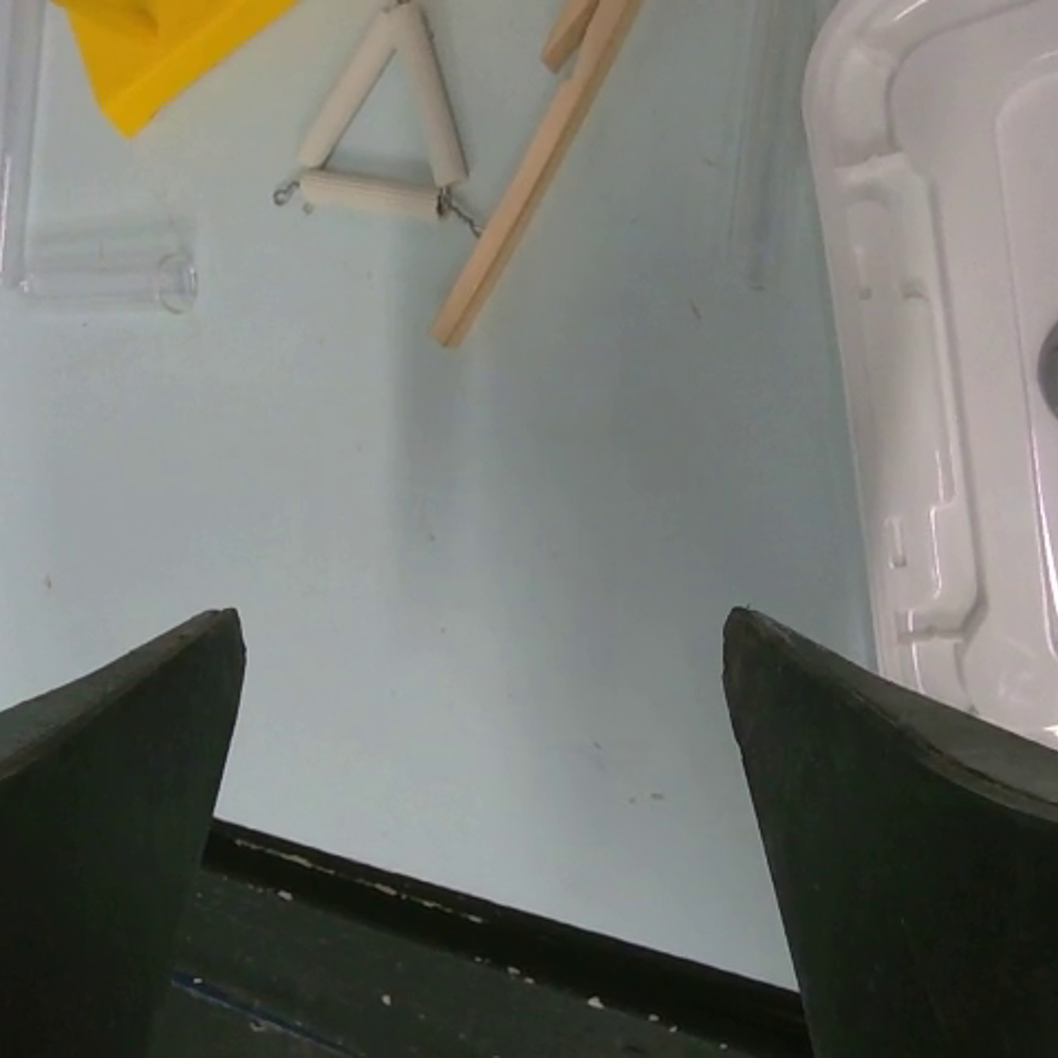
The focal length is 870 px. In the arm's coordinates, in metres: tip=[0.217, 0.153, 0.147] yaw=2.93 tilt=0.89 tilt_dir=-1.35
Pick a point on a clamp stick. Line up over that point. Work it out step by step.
Clamp stick: at (532, 179)
Where the gripper would land: (680, 548)
Offset right in the image ≈ -0.042 m
Offset up in the image ≈ 0.112 m
Image right, in the arm's axes = (cos(yaw), sin(yaw)) = (cos(2.93), sin(2.93)) = (-0.978, 0.210)
Image up, in the arm's axes = (-sin(yaw), cos(yaw)) = (-0.210, -0.978)
Move = offset right × image right + offset up × image up = -0.042 × (-0.978, 0.210) + 0.112 × (-0.210, -0.978) = (0.018, -0.118) m
New position = tip + move = (0.217, 0.153) + (0.018, -0.118) = (0.235, 0.035) m
Distance to move = √(0.018² + (-0.118)²) = 0.119 m
Lined up before moving (within 0.02 m)? 0.119 ≥ 0.02, so no
